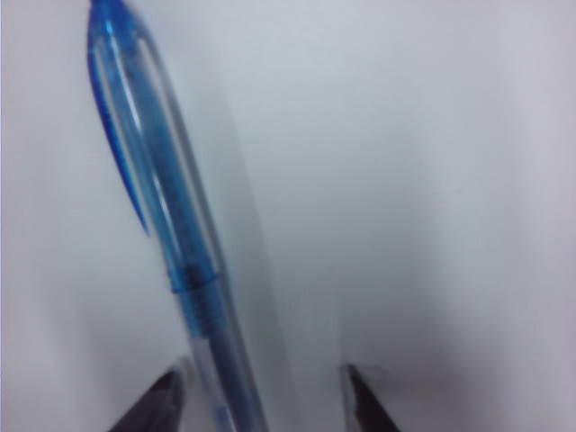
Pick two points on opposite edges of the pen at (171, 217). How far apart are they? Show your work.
Real size ~ 1.5 cm
Endpoints: (144, 227), (207, 206)
Size in pixels = sqrt((207 - 144)**2 + (227 - 206)**2) = 66 px
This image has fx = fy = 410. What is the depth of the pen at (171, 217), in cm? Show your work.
Distance = focal length * real size / size in pixels = 410 * 1.5 / 66 = 9.3 cm
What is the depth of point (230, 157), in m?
0.098
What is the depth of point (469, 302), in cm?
10.0
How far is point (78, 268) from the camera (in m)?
0.108
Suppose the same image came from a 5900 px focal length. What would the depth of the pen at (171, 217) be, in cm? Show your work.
Distance = focal length * real size / size in pixels = 5900 * 1.5 / 66 = 134.1 cm
